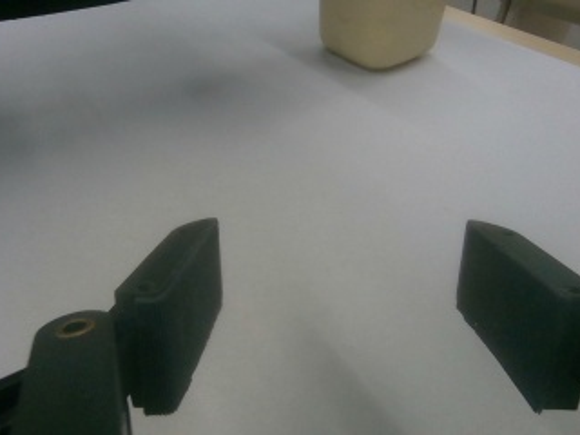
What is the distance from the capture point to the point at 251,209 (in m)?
0.212

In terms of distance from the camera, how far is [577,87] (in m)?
0.303

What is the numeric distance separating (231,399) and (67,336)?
0.304ft

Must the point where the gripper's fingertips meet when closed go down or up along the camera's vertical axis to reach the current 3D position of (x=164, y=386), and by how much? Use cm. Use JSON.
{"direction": "down", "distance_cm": 2.4}

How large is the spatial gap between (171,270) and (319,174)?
0.539 ft

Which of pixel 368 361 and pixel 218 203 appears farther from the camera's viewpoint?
pixel 218 203

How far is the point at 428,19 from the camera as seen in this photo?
1.005 feet

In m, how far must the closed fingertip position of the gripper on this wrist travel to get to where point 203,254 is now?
0.040

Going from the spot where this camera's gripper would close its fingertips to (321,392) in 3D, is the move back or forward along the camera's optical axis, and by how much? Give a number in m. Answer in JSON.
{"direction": "forward", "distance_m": 0.032}

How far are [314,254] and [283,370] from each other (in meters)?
0.059

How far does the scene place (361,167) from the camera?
23.6 cm

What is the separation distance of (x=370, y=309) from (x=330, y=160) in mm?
105

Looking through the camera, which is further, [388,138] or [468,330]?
[388,138]

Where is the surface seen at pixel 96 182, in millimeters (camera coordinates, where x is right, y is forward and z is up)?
(-110, 230, 20)

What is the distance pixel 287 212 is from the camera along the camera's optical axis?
0.689 feet

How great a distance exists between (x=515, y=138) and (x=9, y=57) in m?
0.412

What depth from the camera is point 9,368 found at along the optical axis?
0.501ft

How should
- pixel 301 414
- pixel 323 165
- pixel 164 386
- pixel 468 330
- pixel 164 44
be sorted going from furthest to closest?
1. pixel 164 44
2. pixel 323 165
3. pixel 468 330
4. pixel 301 414
5. pixel 164 386

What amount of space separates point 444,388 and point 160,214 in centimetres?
15.6

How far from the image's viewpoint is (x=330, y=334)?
160 millimetres

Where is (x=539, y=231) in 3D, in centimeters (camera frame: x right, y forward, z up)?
(12.9, 19.7, -0.7)

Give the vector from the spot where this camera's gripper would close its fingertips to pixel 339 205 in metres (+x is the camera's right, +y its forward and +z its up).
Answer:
(0.014, 0.101, 0.013)

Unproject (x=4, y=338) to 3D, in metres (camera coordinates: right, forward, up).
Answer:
(-0.114, 0.162, -0.048)

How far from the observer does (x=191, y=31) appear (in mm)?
388

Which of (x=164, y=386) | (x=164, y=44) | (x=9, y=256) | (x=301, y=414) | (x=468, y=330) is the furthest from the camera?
(x=164, y=44)

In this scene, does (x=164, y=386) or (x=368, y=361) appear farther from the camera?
(x=368, y=361)

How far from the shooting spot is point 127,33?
0.385 m
